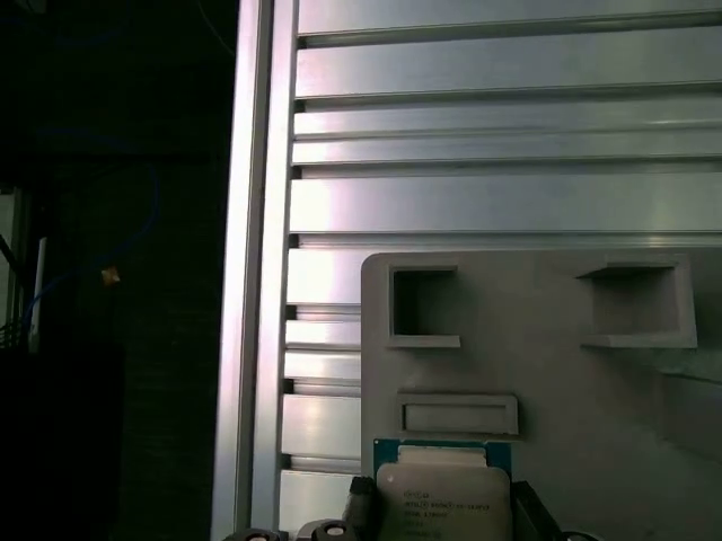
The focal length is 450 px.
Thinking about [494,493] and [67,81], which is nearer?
[494,493]

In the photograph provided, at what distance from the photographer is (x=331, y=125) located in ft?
0.80

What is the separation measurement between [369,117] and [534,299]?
12.8 cm

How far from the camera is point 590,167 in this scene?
0.23 m

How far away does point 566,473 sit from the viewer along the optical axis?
0.22m

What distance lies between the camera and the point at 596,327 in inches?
8.53

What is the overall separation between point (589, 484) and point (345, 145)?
0.21 m

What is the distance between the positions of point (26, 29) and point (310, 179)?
160.0 cm

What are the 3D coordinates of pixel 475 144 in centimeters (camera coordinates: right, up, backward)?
(6.0, 7.0, -23.6)

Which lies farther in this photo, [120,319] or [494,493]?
[120,319]

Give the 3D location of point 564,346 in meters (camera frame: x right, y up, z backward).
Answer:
(0.099, -0.034, -0.218)

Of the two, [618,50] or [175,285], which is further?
[175,285]

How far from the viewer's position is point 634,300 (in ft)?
0.69

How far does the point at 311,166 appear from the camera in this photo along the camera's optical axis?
0.24 meters

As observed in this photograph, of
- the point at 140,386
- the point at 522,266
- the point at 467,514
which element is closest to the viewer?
the point at 467,514

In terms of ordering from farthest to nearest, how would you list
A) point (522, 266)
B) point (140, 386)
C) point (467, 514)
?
point (140, 386) → point (522, 266) → point (467, 514)

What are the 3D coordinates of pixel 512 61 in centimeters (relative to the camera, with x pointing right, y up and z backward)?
(8.1, 11.6, -23.7)

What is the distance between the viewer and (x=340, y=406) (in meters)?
0.23

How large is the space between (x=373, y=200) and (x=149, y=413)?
3.873ft

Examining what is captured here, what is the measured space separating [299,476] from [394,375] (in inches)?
2.92

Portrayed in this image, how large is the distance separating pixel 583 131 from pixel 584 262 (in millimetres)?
75

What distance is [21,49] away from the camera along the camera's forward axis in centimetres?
131.3

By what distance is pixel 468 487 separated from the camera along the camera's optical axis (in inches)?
5.47
